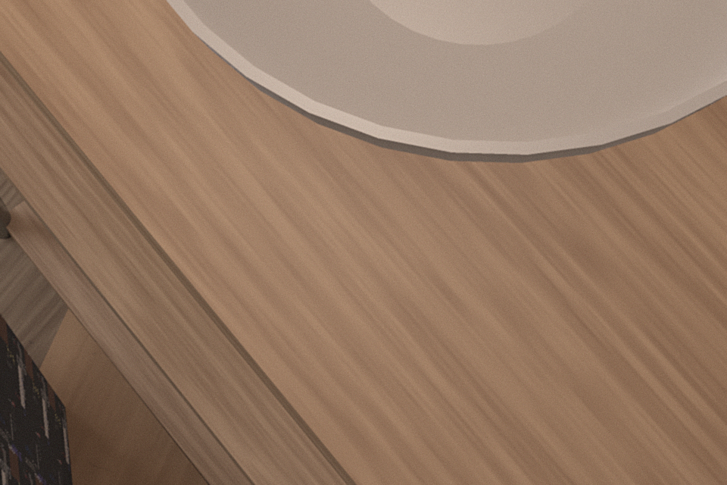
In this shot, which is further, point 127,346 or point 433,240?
point 127,346

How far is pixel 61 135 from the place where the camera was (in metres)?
0.457

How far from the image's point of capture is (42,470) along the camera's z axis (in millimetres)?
843

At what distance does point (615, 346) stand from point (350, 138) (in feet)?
0.286

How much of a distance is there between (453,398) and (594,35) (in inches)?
4.10

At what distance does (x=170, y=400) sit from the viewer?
941 millimetres

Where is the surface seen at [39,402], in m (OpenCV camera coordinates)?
(-0.165, 0.081, 0.862)

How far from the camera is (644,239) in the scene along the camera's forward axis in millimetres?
433

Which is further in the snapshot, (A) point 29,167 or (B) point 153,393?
(B) point 153,393

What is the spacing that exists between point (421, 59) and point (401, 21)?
0.013 m

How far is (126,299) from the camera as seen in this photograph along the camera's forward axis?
694 mm

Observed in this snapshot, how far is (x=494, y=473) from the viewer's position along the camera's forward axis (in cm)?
41.3

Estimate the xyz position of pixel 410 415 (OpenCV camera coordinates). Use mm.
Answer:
(12, 43, 418)

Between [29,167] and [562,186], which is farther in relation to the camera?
[29,167]

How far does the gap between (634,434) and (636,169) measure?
70 mm

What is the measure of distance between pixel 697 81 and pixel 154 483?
0.596 m

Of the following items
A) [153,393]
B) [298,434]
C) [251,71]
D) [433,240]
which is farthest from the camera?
[153,393]

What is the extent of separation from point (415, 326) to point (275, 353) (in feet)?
0.117

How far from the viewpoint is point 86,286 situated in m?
0.963

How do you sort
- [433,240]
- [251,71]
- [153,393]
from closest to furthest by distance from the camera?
[251,71]
[433,240]
[153,393]

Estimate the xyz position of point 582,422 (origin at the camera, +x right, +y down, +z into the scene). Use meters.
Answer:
(0.054, 0.044, 0.417)

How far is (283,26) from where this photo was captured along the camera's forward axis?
0.434 m

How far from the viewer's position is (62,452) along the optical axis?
0.919 m
